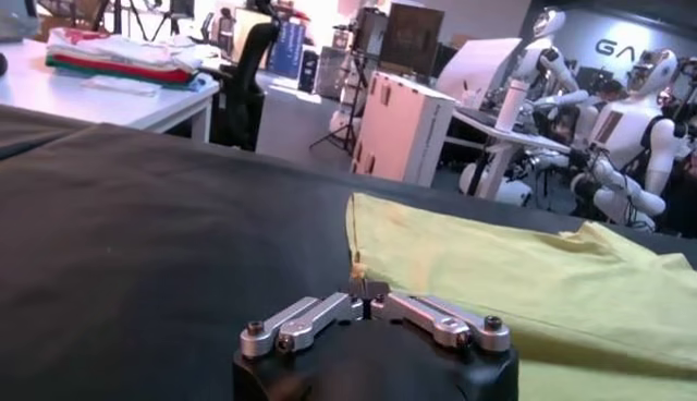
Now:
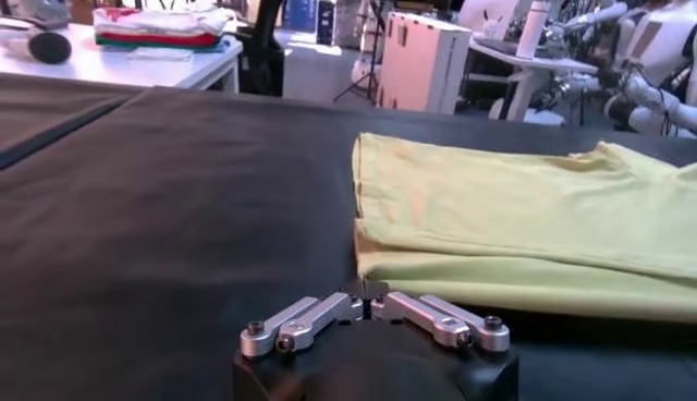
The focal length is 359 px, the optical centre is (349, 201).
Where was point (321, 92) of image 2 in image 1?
[298, 137]
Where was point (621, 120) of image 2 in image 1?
[585, 197]
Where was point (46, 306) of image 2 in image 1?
out of view
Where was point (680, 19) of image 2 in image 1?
[638, 112]
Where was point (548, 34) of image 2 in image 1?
[520, 109]
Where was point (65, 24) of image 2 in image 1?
[20, 39]
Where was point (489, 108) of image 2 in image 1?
[461, 171]
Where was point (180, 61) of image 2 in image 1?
[143, 96]
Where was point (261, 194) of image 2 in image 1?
[205, 296]
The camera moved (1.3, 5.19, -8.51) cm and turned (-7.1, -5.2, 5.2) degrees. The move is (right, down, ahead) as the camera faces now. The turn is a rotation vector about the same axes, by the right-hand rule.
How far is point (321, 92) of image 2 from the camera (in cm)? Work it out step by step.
Match in image 1: (298, 137)
Lens distortion: small
Without the rotation = (298, 137) rotated by (7.1, 5.2, -5.2) degrees = (322, 94)
Disparity in y = 94 − 92 = 2 px, too small to triangulate
Depth by eye ≈ 365.1 cm
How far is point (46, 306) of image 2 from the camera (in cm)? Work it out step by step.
Match in image 1: out of view, so can't triangulate
Depth by eye ≈ 22.4 cm
